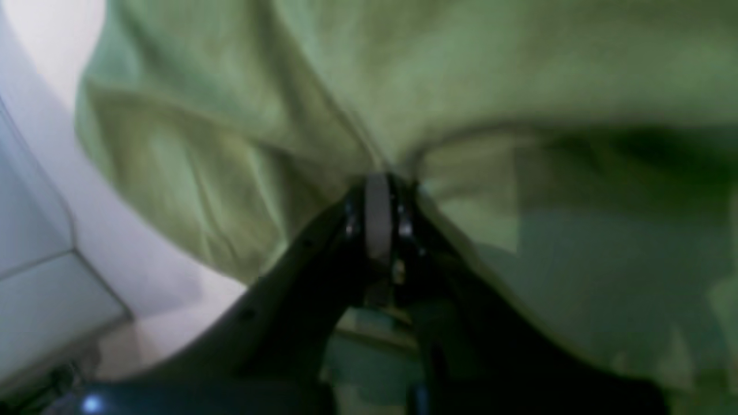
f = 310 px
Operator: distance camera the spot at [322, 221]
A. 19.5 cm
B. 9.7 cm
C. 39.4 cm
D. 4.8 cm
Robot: B. 9.7 cm
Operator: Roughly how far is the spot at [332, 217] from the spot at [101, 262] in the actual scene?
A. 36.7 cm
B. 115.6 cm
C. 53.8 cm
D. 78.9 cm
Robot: A. 36.7 cm
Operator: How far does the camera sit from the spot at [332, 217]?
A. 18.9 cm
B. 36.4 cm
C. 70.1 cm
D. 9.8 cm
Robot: D. 9.8 cm
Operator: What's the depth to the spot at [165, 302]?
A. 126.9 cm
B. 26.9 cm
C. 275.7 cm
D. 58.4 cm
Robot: B. 26.9 cm
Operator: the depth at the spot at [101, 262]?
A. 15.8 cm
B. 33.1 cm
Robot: B. 33.1 cm
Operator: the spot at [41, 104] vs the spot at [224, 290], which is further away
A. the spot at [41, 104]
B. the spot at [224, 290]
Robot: A. the spot at [41, 104]
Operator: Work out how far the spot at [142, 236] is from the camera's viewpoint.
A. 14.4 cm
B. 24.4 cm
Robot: B. 24.4 cm
